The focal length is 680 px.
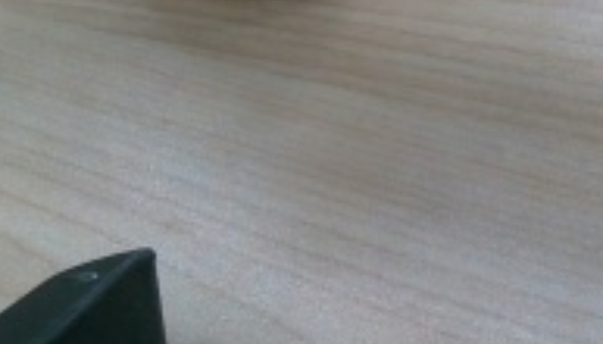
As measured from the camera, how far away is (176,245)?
0.112 meters

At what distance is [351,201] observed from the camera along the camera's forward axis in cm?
11.1

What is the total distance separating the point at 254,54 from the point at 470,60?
0.129ft

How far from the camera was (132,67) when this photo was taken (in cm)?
13.4

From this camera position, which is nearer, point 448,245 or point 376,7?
point 448,245

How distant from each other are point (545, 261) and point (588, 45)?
4.5 cm

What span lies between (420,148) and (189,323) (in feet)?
0.151

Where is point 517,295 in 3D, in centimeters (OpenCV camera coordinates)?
(3.2, 1.8, 9.7)

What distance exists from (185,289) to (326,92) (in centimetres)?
4.2

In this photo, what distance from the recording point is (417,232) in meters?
0.106

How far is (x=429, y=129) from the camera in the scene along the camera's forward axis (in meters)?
0.116

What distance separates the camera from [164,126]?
125mm

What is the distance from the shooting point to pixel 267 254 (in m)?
0.109

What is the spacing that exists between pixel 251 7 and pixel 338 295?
0.062 m

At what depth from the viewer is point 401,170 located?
0.112 metres

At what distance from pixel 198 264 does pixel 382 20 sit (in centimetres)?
5.7

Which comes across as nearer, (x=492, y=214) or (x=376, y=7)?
(x=492, y=214)

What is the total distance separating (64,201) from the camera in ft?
0.395

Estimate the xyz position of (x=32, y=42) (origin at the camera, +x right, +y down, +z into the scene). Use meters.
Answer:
(-0.049, -0.024, 0.141)

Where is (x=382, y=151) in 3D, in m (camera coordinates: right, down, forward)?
(0.014, -0.003, 0.115)
